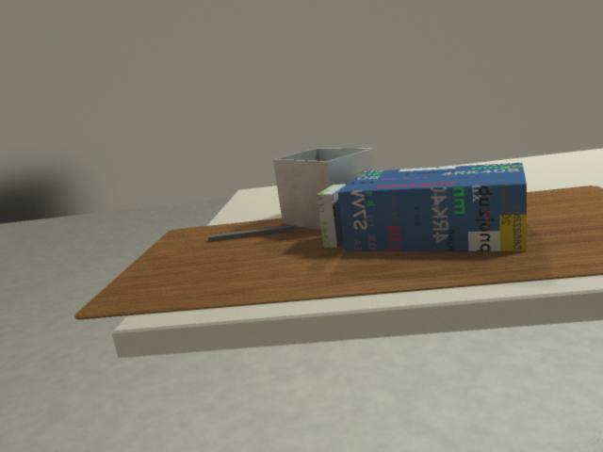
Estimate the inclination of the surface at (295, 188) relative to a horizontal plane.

90°

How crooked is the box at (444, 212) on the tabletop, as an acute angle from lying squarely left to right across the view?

21°

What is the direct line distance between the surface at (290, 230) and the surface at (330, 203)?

0.11 meters

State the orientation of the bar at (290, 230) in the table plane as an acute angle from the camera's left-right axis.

0°

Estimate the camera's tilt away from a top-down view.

74°

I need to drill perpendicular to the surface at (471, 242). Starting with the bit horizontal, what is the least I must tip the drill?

0°

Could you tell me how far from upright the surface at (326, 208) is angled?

0°

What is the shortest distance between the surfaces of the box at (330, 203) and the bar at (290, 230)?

0.07 meters

